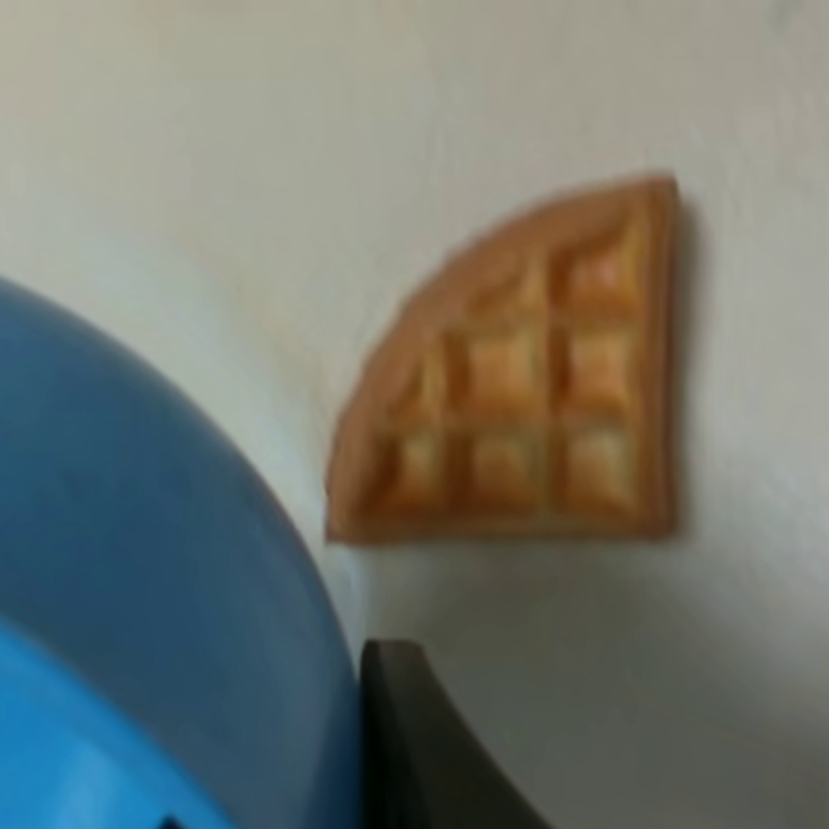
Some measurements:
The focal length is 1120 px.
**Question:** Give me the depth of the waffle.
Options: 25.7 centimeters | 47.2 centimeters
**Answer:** 25.7 centimeters

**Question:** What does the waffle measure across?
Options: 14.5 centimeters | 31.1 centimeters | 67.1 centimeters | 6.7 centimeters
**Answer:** 6.7 centimeters

